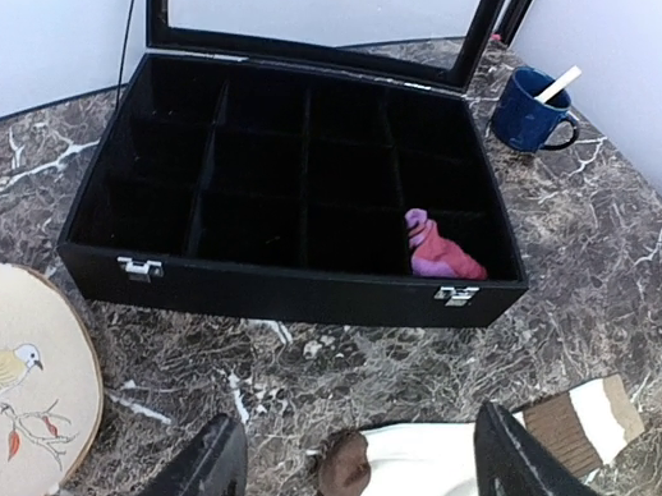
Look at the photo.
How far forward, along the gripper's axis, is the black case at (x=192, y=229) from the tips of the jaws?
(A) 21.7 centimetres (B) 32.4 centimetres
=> (A)
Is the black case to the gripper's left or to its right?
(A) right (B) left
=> (B)
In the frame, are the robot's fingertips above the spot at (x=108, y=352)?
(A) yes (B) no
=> (B)
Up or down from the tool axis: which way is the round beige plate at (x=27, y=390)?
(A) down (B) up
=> (A)
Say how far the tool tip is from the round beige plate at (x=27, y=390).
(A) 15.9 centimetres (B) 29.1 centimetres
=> (B)
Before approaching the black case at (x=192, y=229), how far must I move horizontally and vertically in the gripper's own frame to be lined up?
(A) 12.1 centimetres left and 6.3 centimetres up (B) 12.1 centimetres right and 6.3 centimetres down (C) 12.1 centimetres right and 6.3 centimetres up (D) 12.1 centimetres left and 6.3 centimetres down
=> (D)
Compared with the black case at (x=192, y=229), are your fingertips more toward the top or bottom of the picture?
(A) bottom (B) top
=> (A)
